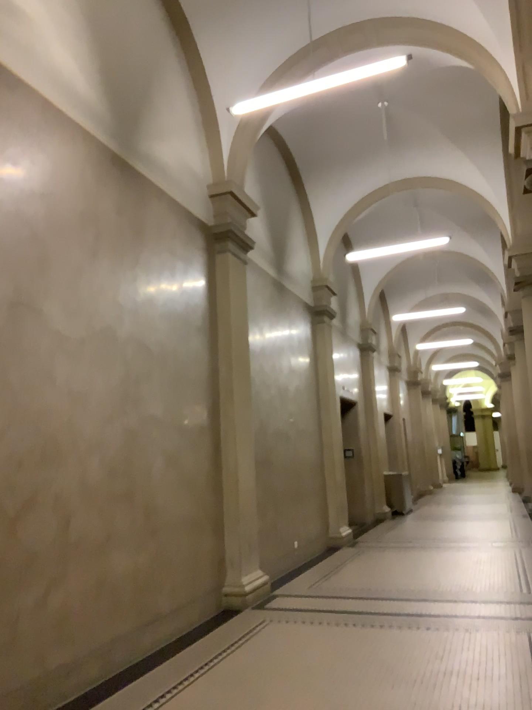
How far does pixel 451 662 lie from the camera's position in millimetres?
4145

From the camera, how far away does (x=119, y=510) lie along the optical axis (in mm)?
4723

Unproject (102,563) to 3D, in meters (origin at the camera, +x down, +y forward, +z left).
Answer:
(1.61, 4.45, 1.21)

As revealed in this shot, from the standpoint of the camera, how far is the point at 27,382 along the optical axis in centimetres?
388

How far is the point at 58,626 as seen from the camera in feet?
12.9

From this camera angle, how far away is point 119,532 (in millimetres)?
4695

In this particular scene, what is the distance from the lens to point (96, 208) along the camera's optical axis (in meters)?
4.89

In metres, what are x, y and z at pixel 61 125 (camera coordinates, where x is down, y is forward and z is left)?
(-1.70, 4.56, 1.56)

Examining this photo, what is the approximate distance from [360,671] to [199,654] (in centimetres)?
126

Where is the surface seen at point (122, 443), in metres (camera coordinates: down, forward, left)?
(0.78, 4.84, 1.16)

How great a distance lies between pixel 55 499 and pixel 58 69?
10.5 feet

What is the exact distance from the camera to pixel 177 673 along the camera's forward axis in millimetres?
4266

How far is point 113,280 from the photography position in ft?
16.3

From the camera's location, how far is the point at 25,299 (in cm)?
394
